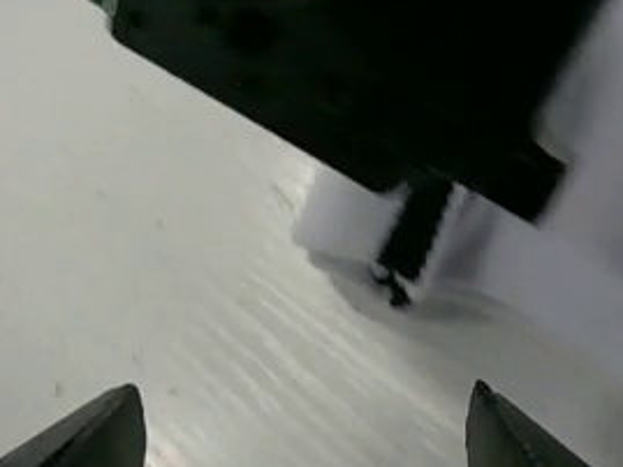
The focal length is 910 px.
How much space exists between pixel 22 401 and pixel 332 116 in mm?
158

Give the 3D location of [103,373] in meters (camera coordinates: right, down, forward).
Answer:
(-0.055, 0.037, 0.238)

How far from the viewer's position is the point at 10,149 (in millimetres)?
275

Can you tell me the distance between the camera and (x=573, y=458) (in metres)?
0.108

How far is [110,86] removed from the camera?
269 millimetres

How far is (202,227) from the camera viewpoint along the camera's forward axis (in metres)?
0.241

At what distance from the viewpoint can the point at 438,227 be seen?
20.4 centimetres

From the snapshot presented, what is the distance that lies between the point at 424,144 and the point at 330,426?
0.109 metres

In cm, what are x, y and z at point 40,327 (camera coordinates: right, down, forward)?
(-7.4, 2.6, 25.0)

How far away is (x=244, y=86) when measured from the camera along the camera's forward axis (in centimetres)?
12.7

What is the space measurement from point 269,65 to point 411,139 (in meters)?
0.021

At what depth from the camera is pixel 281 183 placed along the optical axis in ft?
0.777

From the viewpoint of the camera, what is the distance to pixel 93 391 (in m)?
0.237

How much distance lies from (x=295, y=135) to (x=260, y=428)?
0.352 ft

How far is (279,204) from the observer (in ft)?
0.770

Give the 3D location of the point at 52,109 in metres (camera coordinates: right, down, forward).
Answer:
(-0.077, -0.036, 0.274)

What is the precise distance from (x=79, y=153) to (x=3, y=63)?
48mm
